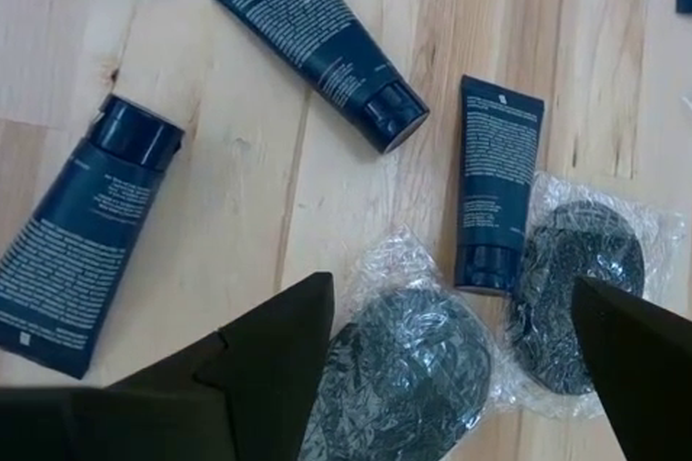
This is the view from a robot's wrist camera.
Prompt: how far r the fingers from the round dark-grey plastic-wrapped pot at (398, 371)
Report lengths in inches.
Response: 4.2in in a straight line.

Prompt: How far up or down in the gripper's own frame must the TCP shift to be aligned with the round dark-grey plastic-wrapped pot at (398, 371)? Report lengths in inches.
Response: Shift 3.1in down.

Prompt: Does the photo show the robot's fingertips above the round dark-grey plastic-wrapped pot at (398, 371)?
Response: Yes.

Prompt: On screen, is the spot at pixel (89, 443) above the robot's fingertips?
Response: No.

